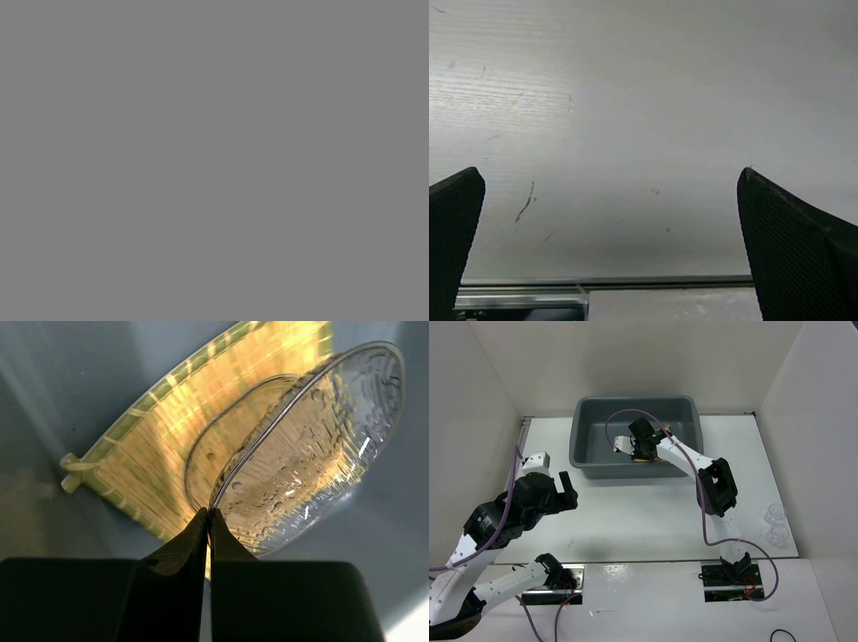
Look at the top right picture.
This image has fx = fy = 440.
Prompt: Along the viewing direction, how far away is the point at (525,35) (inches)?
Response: 15.8

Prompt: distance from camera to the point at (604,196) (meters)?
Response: 0.424

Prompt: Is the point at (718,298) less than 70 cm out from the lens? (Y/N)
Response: Y

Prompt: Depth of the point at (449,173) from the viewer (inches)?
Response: 15.4

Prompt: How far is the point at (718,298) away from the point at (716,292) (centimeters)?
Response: 0.6

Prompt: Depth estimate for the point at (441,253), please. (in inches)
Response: 4.5

